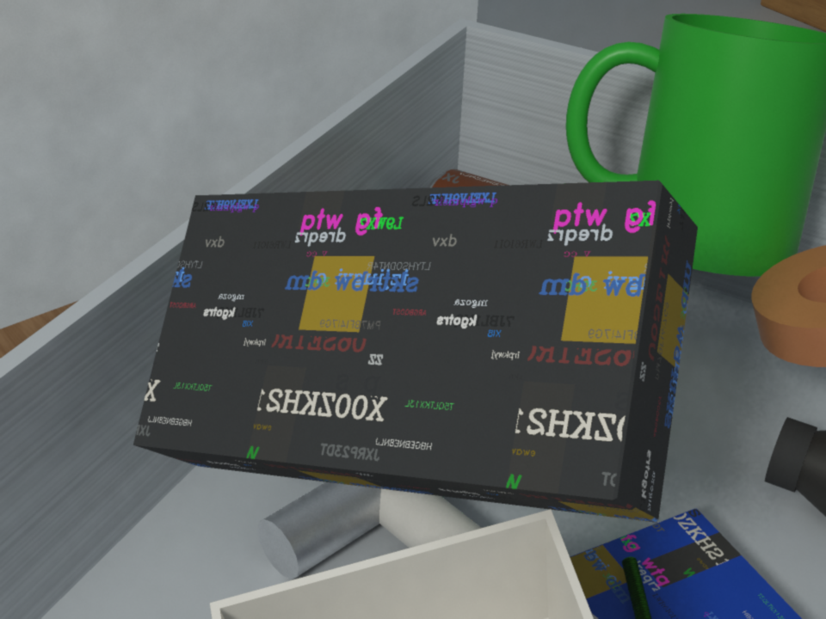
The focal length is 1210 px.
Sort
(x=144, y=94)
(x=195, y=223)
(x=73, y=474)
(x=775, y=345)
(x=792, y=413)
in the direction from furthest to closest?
(x=144, y=94), (x=792, y=413), (x=775, y=345), (x=73, y=474), (x=195, y=223)

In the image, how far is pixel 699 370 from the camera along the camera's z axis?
0.609 m

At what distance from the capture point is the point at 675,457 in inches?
21.93

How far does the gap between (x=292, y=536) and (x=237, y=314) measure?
11.2 centimetres

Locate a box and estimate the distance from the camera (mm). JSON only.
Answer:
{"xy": [432, 341], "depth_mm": 366}

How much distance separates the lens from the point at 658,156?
0.541 m

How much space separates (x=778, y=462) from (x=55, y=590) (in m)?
0.300

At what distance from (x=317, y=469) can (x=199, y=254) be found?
9.4 centimetres

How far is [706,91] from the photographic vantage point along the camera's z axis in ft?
1.692

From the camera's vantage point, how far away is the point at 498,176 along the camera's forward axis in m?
0.697

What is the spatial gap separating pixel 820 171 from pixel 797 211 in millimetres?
75

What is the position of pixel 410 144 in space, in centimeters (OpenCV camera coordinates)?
(-0.1, -8.7, 63.9)

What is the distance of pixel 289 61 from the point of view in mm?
865

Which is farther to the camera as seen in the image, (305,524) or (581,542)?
(581,542)

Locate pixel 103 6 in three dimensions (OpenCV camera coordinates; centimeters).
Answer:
(-19.2, -18.8, 75.4)

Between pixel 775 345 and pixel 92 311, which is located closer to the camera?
pixel 92 311

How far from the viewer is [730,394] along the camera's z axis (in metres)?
0.595

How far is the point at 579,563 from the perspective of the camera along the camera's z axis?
0.476 meters
